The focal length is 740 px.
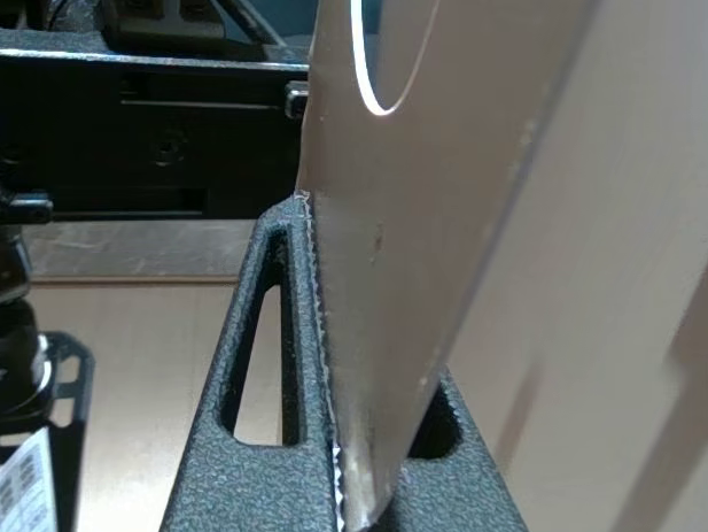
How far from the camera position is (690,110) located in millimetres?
426

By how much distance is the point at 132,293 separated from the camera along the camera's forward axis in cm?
153.7

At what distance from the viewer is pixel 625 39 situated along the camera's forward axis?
486mm

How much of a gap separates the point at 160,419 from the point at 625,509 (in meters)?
0.915

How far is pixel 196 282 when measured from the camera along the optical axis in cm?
157.7

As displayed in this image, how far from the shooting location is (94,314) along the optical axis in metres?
1.489

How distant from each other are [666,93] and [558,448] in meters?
0.281

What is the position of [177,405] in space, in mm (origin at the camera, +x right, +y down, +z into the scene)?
(-317, 248, 1288)

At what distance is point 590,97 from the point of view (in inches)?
21.01

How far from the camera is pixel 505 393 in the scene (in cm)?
70.1

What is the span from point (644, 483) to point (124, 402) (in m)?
1.006

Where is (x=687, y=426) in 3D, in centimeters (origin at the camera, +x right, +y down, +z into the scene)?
(18.0, 8.9, 43.8)

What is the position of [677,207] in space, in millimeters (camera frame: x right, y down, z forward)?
(175, -32, 440)

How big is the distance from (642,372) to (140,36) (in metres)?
0.383

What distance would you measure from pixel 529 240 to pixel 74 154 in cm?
49.0

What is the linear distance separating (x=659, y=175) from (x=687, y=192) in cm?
2.9

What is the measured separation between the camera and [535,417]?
63.9 centimetres

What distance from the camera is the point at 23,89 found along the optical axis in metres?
0.188
